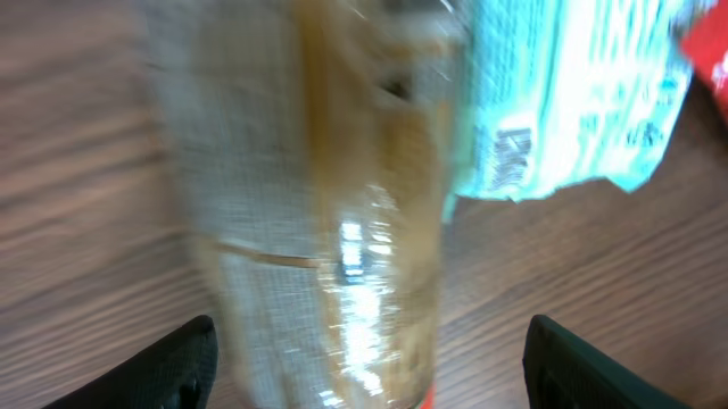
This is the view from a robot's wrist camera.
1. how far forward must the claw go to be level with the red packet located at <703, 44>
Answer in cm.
4.1 cm.
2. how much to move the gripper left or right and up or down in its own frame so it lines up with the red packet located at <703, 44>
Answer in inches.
Right: 3.7 in and up: 2.7 in.
